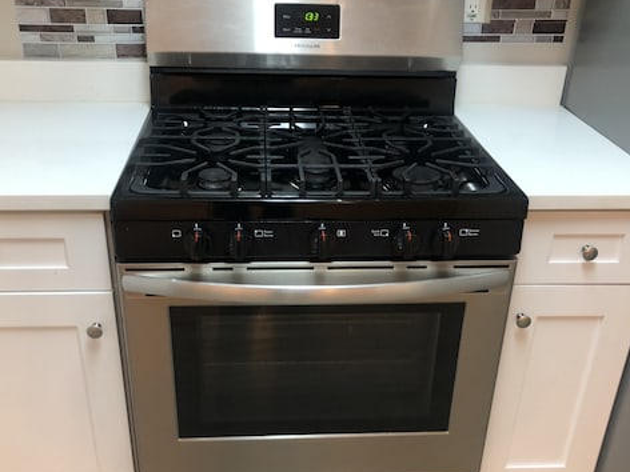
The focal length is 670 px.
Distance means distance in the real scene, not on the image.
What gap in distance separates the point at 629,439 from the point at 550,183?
0.59 m

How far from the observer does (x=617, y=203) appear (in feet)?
4.03

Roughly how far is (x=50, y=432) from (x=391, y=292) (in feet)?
2.58

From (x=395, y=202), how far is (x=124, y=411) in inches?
28.0

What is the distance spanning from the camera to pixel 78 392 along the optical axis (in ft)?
4.40

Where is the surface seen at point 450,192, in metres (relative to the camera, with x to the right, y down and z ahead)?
(0.24, -0.08, 1.20)

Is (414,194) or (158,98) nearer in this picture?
(414,194)

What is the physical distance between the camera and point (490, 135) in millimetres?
1525

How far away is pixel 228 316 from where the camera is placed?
124 centimetres

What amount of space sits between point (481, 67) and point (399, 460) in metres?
0.97

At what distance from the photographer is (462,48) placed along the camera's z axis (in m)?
1.66

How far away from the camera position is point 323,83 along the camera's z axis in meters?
1.62

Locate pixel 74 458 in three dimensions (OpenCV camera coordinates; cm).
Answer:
(-52, 48, 141)

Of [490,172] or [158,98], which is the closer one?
[490,172]

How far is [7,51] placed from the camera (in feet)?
5.32

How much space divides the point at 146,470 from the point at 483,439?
72 cm

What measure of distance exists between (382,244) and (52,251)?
599 mm

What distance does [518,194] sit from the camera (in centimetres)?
120

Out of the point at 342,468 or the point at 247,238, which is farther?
the point at 342,468

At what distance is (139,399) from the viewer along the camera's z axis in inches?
51.0

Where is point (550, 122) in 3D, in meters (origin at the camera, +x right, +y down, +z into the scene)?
(0.56, -0.27, 1.61)
